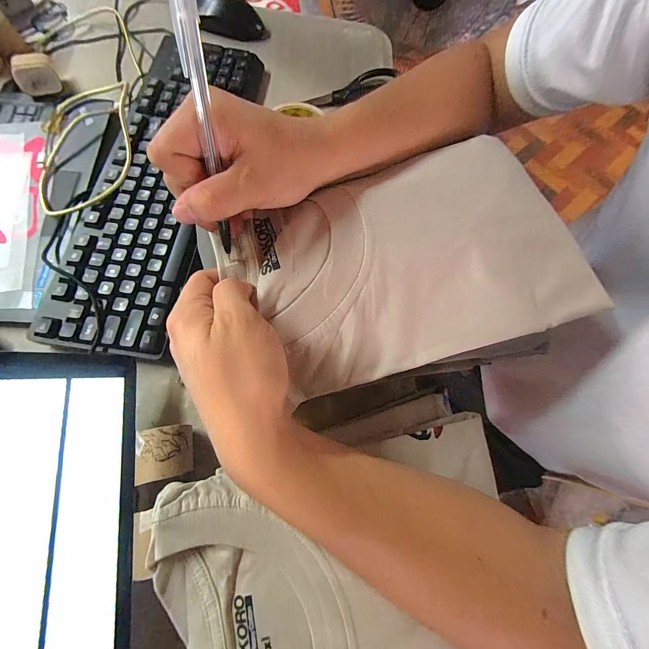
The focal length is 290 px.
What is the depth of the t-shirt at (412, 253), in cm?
21.6
